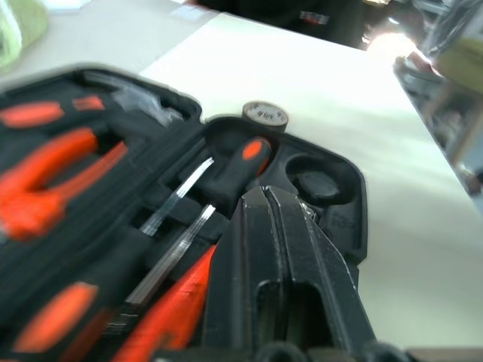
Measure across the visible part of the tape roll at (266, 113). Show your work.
Real size ~ 4.7 cm
Edge pixels: (243, 105), (287, 122)
Size in the image = sqrt((287 - 243)**2 + (122 - 105)**2) = 47 px
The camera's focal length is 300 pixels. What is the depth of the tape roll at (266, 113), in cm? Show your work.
Distance = focal length * real size / size in the image = 300 * 4.7 / 47 = 30.0 cm
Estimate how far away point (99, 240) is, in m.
0.145
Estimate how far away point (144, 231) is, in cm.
15.6
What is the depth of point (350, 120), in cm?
35.9
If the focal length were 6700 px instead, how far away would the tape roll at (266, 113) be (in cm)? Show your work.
Distance = focal length * real size / size in the image = 6700 * 4.7 / 47 = 670.0 cm
